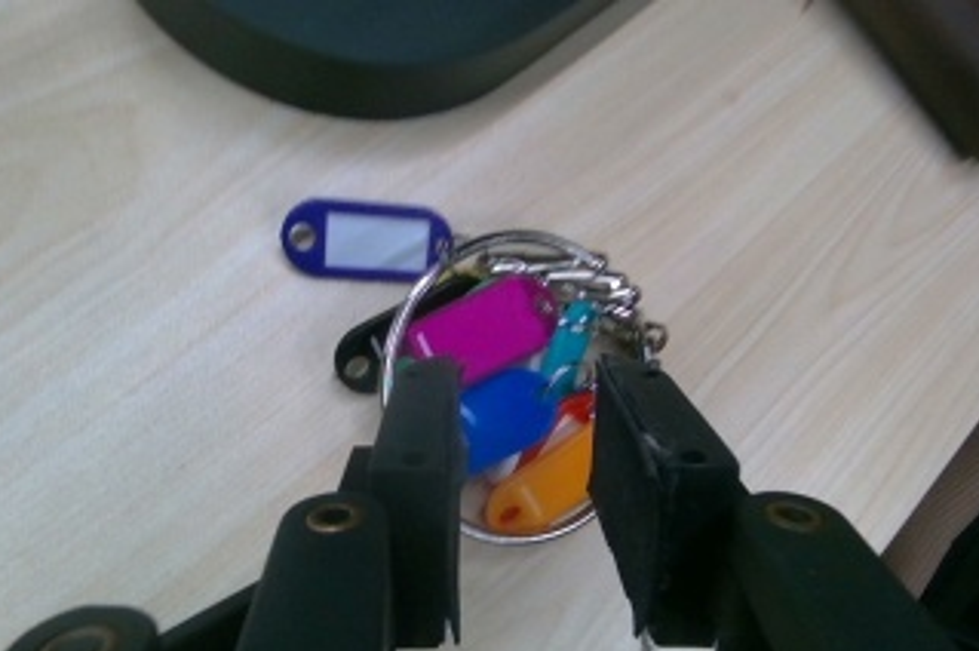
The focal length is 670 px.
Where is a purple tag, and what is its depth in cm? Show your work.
Pixel: (492, 330)
Endpoints: (467, 298), (500, 368)
Apparent size = √((500 − 467)² + (368 − 298)²) = 77 px
Actual size ≈ 2.0 cm
Depth = focal length × actual size ÷ apparent size = 670 × 2.0 ÷ 77 = 17.4 cm
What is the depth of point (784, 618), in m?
0.06
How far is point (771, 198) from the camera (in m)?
0.23
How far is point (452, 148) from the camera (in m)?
0.20
